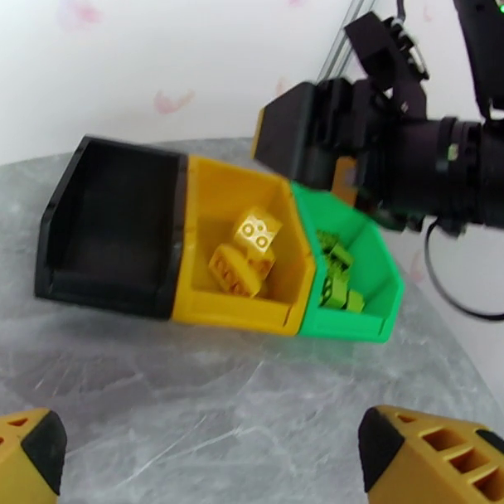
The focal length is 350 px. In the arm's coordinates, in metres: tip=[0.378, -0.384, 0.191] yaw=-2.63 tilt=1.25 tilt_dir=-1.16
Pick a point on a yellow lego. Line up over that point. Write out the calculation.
Yellow lego: at (229, 266)
Going straight down, the gripper lands at: (146, 483)
Gap right in the image ~ 0.058 m
Gap up in the image ~ 0.207 m
Image right, in the arm's axes = (cos(yaw), sin(yaw)) = (cos(-2.63), sin(-2.63)) = (-0.872, -0.490)
Image up, in the arm's axes = (-sin(yaw), cos(yaw)) = (0.490, -0.872)
Move = gap right * image right + gap up * image up = 0.058 * (-0.872, -0.490) + 0.207 * (0.490, -0.872) = (0.051, -0.209) m
New position = tip + move = (0.378, -0.384) + (0.051, -0.209) = (0.429, -0.593) m
Distance to move = sqrt(0.051**2 + (-0.209)**2) = 0.215 m
Already lined up (within 0.02 m)? 0.215 >= 0.02, so no
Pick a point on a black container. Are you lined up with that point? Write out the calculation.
Black container: at (109, 249)
Going straight down, the gripper lands at: (146, 483)
Gap right in the image ~ -0.062 m
Gap up in the image ~ 0.224 m
Image right, in the arm's axes = (cos(yaw), sin(yaw)) = (cos(-2.63), sin(-2.63)) = (-0.872, -0.490)
Image up, in the arm's axes = (-sin(yaw), cos(yaw)) = (0.490, -0.872)
Move = gap right * image right + gap up * image up = -0.062 * (-0.872, -0.490) + 0.224 * (0.490, -0.872) = (0.164, -0.165) m
New position = tip + move = (0.378, -0.384) + (0.164, -0.165) = (0.542, -0.549) m
Distance to move = sqrt(0.164**2 + (-0.165)**2) = 0.233 m
Lined up (within 0.02 m)? 0.233 >= 0.02, so no
